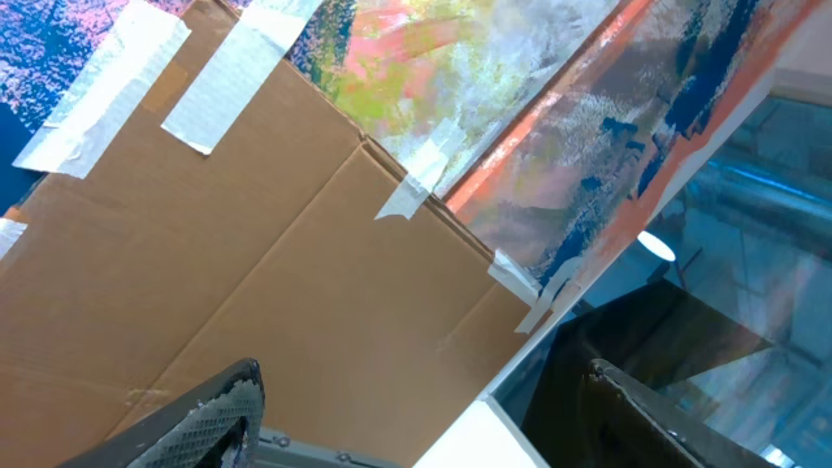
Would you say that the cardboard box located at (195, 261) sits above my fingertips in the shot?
Yes.
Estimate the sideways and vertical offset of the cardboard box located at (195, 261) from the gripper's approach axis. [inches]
The in-plane displacement from the gripper axis to the cardboard box located at (195, 261) amounts to 9.7 inches to the left and 6.2 inches down.
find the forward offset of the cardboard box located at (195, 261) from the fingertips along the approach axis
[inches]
The along-axis distance from the fingertips to the cardboard box located at (195, 261) works out to 13.0 inches.
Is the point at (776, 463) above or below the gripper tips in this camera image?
The point at (776, 463) appears below the gripper tips in the camera image.
